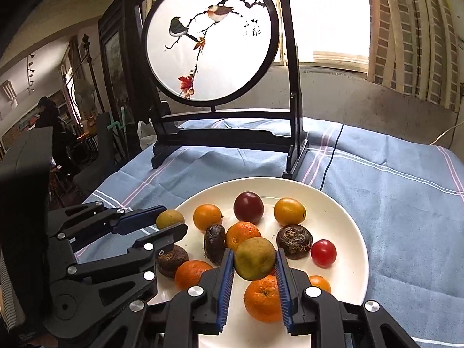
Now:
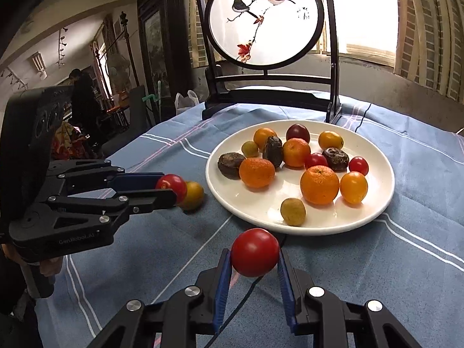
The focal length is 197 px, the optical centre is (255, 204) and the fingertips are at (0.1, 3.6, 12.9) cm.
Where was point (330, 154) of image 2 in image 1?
[287, 239]
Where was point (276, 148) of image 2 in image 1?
[216, 244]
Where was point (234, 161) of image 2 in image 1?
[170, 264]
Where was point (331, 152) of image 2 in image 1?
[288, 236]
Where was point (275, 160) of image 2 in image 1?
[217, 256]
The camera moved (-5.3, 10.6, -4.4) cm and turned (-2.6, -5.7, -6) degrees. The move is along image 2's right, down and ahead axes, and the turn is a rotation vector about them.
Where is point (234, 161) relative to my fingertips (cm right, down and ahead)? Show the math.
Same point in image 1: (170, 264)
Lens distortion: significant, but it mostly cancels in the depth
Corrected for the turn = (170, 264) rotated by (2.6, 5.7, 6) degrees = (188, 245)
Shift in y = 245 - 161 = 84 px
Pixels from centre = 245 - 204 = 41 px
Depth = (focal length * move down - pixels from centre * move ahead) / shift = (197 * 10.6 - 41 * (-4.4)) / 84 = (2088.2 - (-180.4)) / 84 = 2268.6 / 84 = 27.0 cm
Right of the camera = (x - centre x) * depth / focal length = (234 - 255) * 27.0 / 197 = -2.9 cm
Down from the camera = (y - centre y) * depth / focal length = (161 - 204) * 27.0 / 197 = -5.9 cm
Offset = (right, down, depth) - fingertips = (-2.9, -5.9, 27.0) - (0.1, 3.6, 12.9) = (-3.0, -9.5, 14.1) cm
Would the fingertips close on that exact spot? no
